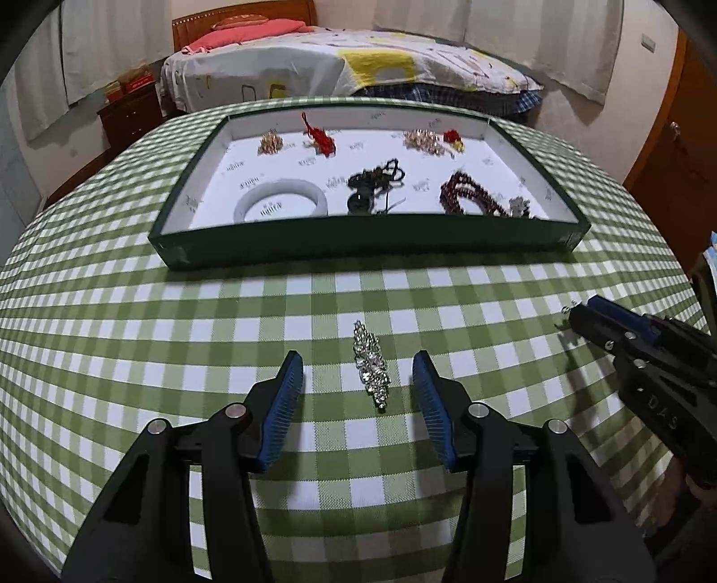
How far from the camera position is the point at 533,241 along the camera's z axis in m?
0.179

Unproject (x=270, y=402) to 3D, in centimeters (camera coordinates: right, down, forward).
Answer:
(-3.0, 3.8, 8.4)

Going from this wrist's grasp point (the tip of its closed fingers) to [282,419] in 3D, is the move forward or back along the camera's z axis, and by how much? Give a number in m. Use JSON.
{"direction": "back", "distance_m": 0.046}

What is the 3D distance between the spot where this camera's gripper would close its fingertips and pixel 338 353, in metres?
0.013

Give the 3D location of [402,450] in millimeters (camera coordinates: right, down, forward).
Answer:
(20, 74, 111)

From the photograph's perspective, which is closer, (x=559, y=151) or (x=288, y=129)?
(x=288, y=129)

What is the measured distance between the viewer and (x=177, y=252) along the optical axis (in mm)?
146

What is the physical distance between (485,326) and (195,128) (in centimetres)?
51.1

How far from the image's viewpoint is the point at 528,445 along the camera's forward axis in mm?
63

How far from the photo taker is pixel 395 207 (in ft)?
0.671

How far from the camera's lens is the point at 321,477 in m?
0.102

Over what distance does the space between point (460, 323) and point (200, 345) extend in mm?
149

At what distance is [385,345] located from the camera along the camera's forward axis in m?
0.142

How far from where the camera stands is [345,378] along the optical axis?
131 mm

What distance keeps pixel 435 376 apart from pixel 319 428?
0.059 metres

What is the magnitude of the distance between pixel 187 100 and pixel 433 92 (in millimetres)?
1376

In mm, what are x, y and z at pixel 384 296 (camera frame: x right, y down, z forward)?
(15, 4, 160)

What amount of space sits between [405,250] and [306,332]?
0.266 feet

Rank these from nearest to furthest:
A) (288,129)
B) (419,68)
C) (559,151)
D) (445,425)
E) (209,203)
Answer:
(445,425), (209,203), (288,129), (559,151), (419,68)

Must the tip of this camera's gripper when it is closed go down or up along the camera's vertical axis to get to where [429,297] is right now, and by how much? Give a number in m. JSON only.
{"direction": "up", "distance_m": 0.030}

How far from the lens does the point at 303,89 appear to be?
1.638 ft

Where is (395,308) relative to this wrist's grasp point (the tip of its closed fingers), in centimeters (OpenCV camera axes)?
(2.1, -2.4, 2.5)

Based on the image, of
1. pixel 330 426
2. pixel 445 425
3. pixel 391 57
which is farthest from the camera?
pixel 391 57

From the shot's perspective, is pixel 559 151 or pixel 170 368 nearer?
pixel 170 368

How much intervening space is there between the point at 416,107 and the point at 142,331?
0.350m

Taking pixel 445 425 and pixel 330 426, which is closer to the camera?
pixel 445 425

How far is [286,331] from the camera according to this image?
143 mm
